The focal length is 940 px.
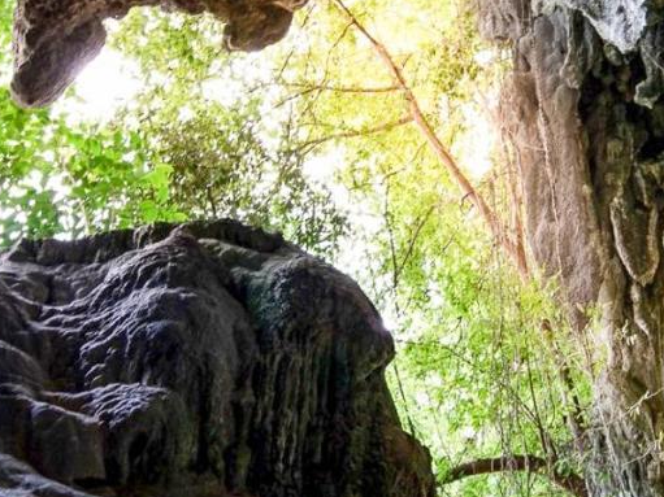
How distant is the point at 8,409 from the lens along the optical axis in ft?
15.5

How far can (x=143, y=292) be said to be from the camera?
18.4ft

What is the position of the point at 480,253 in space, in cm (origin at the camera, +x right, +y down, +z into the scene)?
(171, 6, 1069)

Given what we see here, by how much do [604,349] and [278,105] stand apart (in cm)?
461

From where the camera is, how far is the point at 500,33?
11.4 meters

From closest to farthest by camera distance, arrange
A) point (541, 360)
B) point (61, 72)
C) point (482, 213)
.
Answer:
point (61, 72) < point (541, 360) < point (482, 213)

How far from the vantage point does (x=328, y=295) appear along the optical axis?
590 cm

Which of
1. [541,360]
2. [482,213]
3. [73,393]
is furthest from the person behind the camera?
[482,213]

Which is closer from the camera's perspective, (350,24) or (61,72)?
(61,72)

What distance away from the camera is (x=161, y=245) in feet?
19.6

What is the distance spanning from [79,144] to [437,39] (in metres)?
4.77

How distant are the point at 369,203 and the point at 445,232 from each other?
38.5 inches

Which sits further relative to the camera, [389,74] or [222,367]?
[389,74]

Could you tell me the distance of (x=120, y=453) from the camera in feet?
15.6

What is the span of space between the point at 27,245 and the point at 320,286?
204cm

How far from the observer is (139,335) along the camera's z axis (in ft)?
17.4

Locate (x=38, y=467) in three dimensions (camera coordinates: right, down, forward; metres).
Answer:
(-1.31, 1.00, 4.57)

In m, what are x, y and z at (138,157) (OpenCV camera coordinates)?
(-1.77, -0.85, 9.21)

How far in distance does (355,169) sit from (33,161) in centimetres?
346

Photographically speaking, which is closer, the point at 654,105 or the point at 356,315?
the point at 356,315

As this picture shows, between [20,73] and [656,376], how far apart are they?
290 inches

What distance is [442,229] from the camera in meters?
11.0

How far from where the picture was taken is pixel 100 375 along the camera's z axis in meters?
5.25
